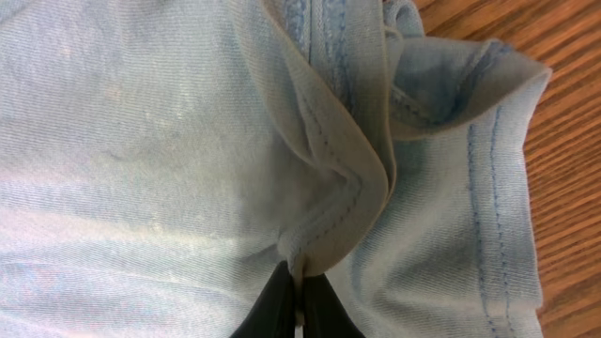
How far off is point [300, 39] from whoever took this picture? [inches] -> Looks like 3.7 in.
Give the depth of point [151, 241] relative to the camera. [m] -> The camera is 0.112 m from point [151, 241].
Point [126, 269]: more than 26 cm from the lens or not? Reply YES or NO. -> NO.
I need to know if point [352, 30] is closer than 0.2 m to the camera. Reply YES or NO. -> YES.
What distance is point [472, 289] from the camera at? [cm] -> I'd say 10.6 cm.
